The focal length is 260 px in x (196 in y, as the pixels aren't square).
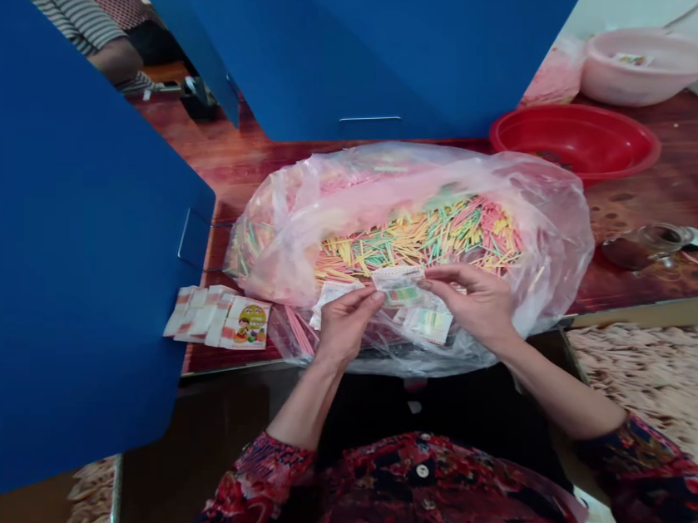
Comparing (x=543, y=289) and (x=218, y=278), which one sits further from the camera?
(x=218, y=278)

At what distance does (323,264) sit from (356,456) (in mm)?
368

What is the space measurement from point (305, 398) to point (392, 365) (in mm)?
152

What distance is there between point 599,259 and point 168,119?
1.210 meters

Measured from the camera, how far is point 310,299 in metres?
0.425

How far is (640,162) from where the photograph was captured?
1.580 feet

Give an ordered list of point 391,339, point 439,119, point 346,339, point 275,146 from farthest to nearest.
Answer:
point 275,146 > point 439,119 > point 391,339 > point 346,339

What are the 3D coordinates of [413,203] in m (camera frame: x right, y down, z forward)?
(0.120, -0.140, 0.478)

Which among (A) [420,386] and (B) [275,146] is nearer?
(A) [420,386]

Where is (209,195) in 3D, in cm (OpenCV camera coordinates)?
(-30.3, -18.8, 60.7)

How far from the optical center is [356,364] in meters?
0.401

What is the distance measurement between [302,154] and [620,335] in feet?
3.031

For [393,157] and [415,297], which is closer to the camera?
[415,297]

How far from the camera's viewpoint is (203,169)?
71.6 centimetres

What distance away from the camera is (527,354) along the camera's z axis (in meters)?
0.242

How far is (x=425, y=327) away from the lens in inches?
15.59

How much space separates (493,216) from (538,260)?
137 mm

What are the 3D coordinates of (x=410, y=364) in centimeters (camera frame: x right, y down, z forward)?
(9.2, 20.6, 36.8)

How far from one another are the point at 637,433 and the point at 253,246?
0.545 m

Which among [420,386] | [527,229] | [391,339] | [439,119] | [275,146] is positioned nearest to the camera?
[391,339]

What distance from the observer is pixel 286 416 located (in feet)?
0.893

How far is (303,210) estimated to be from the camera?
398 millimetres

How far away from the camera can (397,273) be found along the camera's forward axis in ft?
0.953
